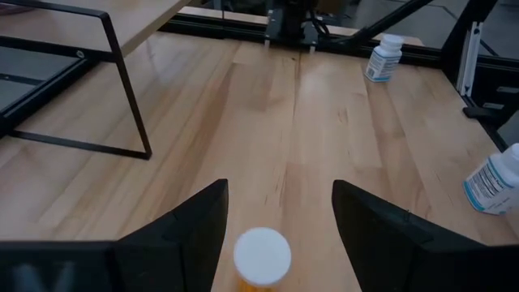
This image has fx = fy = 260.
In a depth map from this camera where larger values mean farther, would the white bottle at [491, 186] have a larger value than the white cap at [262, 247]? Answer in JSON.
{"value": "yes"}

Would shoving the white bottle at [491, 186] leftward bring it closer to the middle of the picture? Answer in JSON.
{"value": "yes"}

Would a leftward swipe starting at the white cap at [262, 247], as seen by the camera, head toward the white bottle at [491, 186]? Answer in JSON.
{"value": "no"}

